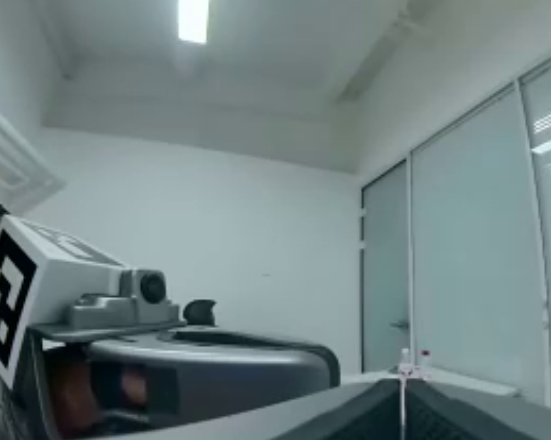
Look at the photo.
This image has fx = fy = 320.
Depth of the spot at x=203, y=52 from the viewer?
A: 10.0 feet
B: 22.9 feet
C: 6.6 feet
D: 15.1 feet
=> A: 10.0 feet
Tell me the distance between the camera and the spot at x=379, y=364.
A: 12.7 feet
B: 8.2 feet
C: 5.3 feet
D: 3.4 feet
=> B: 8.2 feet
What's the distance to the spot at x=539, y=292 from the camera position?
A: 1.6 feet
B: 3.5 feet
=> B: 3.5 feet
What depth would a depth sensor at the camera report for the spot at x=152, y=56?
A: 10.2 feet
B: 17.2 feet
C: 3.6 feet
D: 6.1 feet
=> A: 10.2 feet
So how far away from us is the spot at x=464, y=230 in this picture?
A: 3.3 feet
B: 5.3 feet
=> B: 5.3 feet
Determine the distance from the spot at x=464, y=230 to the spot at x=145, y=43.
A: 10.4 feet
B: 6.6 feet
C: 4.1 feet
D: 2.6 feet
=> A: 10.4 feet
